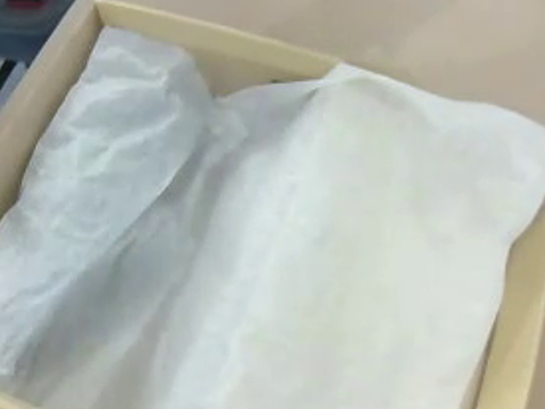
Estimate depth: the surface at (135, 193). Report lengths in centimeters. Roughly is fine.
47 centimeters
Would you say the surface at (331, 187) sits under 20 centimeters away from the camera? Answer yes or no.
No
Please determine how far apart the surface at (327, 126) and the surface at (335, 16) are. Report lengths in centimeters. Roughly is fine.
29 centimeters
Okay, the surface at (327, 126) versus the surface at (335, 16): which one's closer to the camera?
The surface at (327, 126)
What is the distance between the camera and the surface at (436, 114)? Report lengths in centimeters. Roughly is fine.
50 centimeters
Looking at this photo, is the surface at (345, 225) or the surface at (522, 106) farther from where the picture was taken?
The surface at (522, 106)
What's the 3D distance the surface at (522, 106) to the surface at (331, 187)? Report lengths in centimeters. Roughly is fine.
31 centimeters
